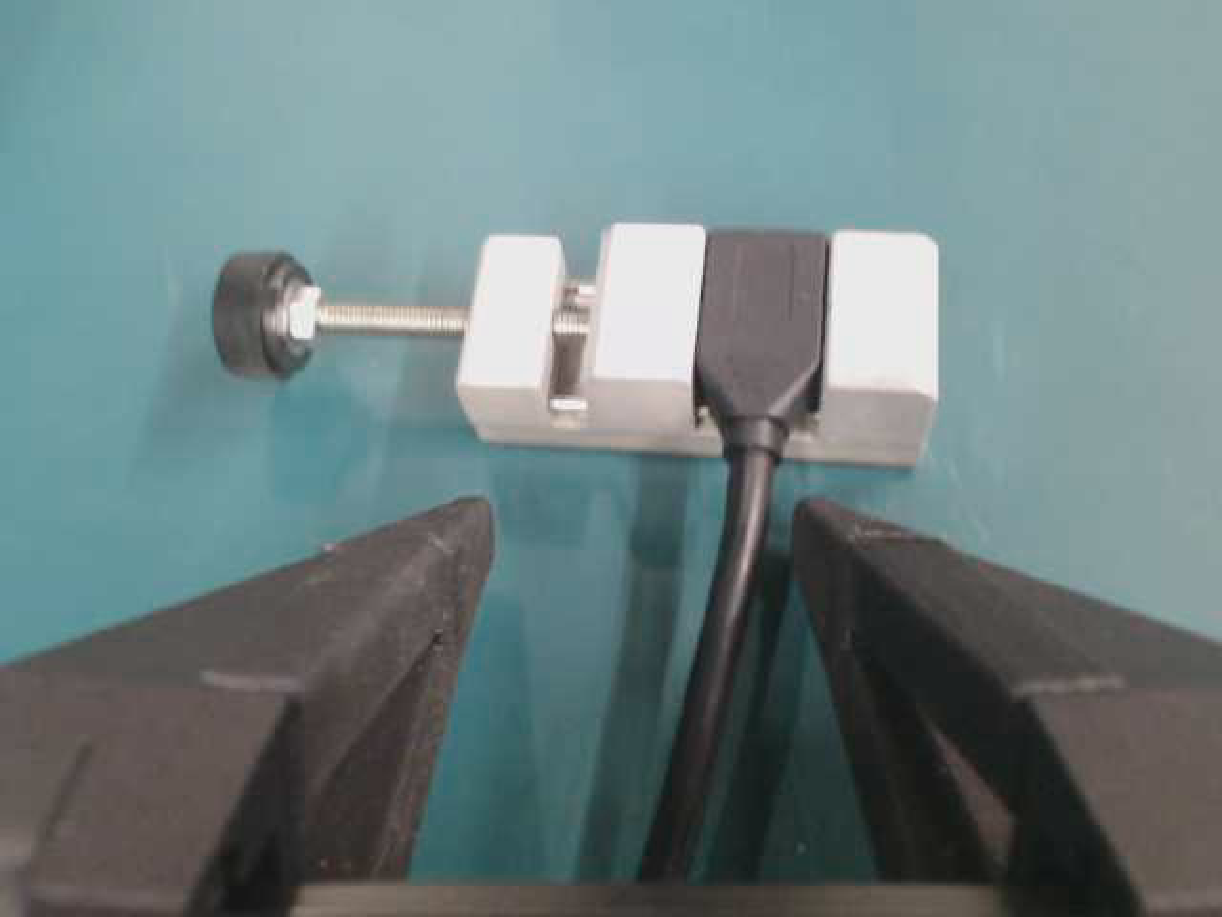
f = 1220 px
Input: How wide do my fingers need to spread to hold the white block at (520,285) in centimeters? Digits only.
Output: 1.2
Input: what length is the white block at (520,285)
Give it in centimeters. Digits only.
Output: 2.5
